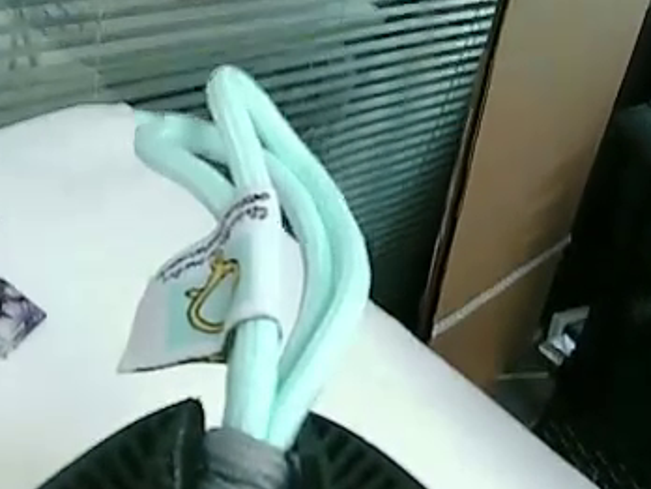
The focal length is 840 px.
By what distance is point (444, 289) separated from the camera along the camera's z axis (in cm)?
151.5

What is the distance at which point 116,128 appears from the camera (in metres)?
0.83

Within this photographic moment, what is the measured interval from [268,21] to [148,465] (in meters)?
0.94

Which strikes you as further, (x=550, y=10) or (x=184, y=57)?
(x=550, y=10)

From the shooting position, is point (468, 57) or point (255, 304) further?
point (468, 57)

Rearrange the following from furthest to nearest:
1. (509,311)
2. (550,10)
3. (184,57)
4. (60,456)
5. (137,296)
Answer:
(509,311) > (550,10) > (184,57) > (137,296) > (60,456)

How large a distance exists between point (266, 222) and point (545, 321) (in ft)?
6.42

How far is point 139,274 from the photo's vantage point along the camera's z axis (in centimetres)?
66.9

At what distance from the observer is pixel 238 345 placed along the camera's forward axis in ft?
0.45

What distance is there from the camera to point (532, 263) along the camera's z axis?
1.78m

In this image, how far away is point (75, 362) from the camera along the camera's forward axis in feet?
1.90

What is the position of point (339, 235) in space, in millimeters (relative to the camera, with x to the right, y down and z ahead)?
(3, -2, 157)

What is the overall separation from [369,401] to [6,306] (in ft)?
0.88

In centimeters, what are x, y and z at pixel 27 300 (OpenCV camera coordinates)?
(-21.3, 4.0, 59.0)

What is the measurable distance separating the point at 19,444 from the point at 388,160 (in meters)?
0.90

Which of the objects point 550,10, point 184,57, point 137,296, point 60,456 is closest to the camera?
point 60,456

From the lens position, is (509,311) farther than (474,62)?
Yes

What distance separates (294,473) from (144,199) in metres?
0.64

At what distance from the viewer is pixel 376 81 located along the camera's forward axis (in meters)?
1.21

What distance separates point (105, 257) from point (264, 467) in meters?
0.57

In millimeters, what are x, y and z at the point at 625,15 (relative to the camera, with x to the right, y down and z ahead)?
(497, -378, 1467)

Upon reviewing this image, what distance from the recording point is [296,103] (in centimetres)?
111.6

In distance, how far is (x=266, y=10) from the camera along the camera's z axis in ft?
3.25
